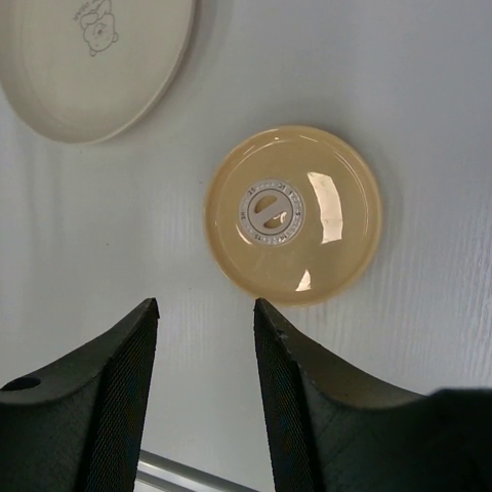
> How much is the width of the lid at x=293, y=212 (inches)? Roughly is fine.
4 inches
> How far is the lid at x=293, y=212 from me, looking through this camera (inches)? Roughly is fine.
10 inches
